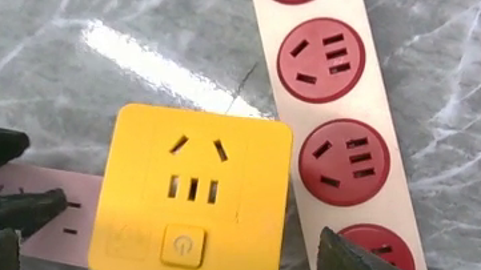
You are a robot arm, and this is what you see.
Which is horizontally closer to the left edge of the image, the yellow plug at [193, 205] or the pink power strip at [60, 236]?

The pink power strip

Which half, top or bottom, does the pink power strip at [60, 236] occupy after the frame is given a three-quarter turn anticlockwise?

Top

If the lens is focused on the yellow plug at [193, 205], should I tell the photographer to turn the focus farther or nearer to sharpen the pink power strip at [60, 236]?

Farther

